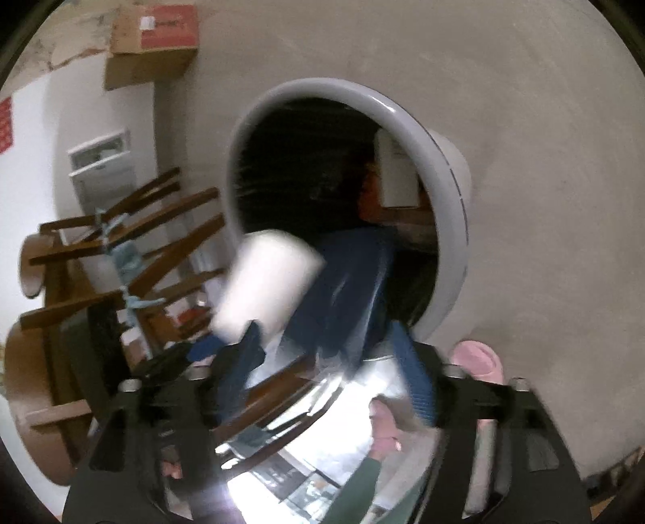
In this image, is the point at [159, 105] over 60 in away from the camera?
no
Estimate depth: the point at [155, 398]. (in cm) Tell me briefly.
In this image, the depth of the point at [155, 398] is roughly 6.2 cm.
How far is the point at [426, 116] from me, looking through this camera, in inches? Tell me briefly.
The depth of the point at [426, 116] is 12.3 in.
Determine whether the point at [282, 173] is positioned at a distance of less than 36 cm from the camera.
yes
